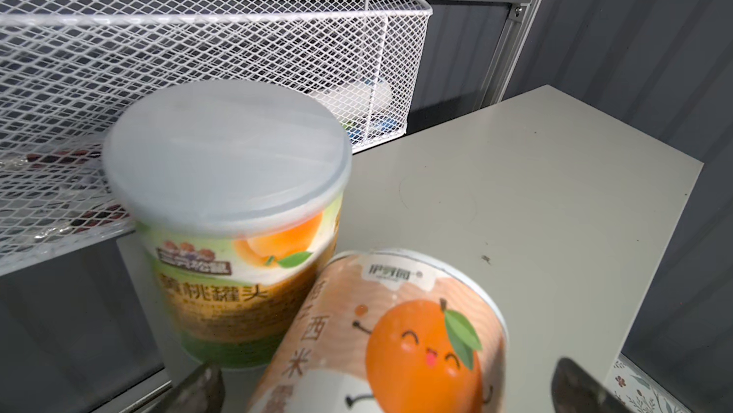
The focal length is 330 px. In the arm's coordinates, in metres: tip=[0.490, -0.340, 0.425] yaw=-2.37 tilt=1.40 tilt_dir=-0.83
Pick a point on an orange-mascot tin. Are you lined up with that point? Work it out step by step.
Orange-mascot tin: pixel (399, 354)
Going straight down, the gripper lands at: (383, 380)
Error right in the image ≈ 0.001 m
Error up in the image ≈ -0.002 m
Image right, in the arm's axes = (cos(yaw), sin(yaw)) = (cos(-2.37), sin(-2.37)) = (-0.717, -0.697)
Image up, in the arm's axes = (-sin(yaw), cos(yaw)) = (0.697, -0.717)
Move = error right · image right + error up · image up = 0.001 · (-0.717, -0.697) + (-0.002) · (0.697, -0.717) = (-0.002, 0.001) m
Goal = tip + move = (0.490, -0.340) + (-0.002, 0.001) = (0.488, -0.339) m
Length of the move = √((-0.002)² + 0.001²) = 0.002 m
Lined up (within 0.02 m)? 0.002 < 0.02, so yes
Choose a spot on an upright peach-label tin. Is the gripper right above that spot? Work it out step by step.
Upright peach-label tin: pixel (229, 179)
Going straight down, the gripper lands at: (383, 380)
Error right in the image ≈ -0.051 m
Error up in the image ≈ 0.033 m
Image right, in the arm's axes = (cos(yaw), sin(yaw)) = (cos(-2.37), sin(-2.37)) = (-0.717, -0.697)
Image up, in the arm's axes = (-sin(yaw), cos(yaw)) = (0.697, -0.717)
Move = error right · image right + error up · image up = -0.051 · (-0.717, -0.697) + 0.033 · (0.697, -0.717) = (0.060, 0.012) m
Goal = tip + move = (0.490, -0.340) + (0.060, 0.012) = (0.550, -0.328) m
Length of the move = √(0.060² + 0.012²) = 0.061 m
Lined up (within 0.02 m)? 0.061 ≥ 0.02, so no
